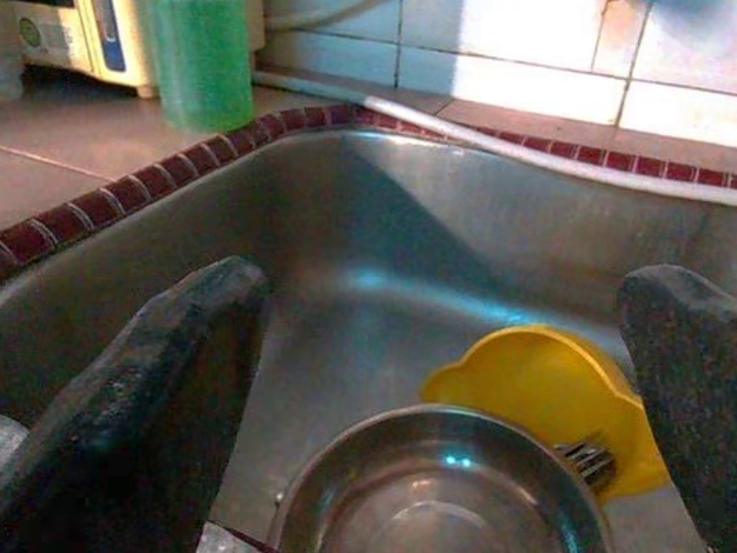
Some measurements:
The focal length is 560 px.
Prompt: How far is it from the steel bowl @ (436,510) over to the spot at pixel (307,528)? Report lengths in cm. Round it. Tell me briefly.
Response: 7 centimetres

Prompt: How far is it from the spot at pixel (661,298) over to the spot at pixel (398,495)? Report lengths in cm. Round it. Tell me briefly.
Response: 28 centimetres

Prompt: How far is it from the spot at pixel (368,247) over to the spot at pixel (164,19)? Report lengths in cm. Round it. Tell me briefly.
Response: 22 centimetres

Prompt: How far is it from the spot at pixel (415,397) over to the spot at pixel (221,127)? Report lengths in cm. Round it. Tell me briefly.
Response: 23 centimetres

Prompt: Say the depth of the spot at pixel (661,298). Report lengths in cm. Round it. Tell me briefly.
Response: Roughly 8 centimetres.

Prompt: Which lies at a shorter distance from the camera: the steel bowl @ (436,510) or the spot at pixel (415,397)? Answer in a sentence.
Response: It's the steel bowl @ (436,510).

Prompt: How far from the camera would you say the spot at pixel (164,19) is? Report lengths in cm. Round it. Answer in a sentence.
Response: That's 34 centimetres.

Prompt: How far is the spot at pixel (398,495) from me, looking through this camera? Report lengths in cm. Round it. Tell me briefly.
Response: Maybe 34 centimetres.

